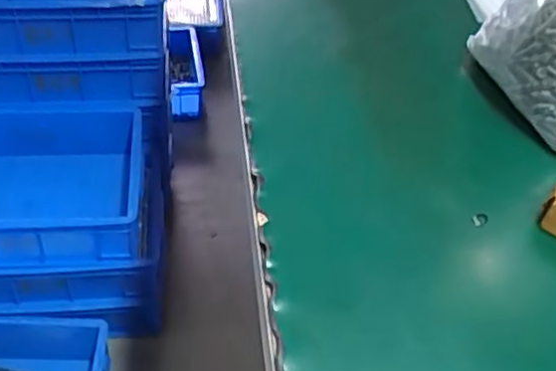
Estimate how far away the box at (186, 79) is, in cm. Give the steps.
Edges: (185, 26), (189, 120)
True span ≈ 26.0 cm
Span in the image = √((189 - 185)² + (120 - 26)²) = 94 px
Focal length ≈ 640 px
Distance = focal length · true span / span in the image = 640 · 26.0 / 94 = 177.0 cm
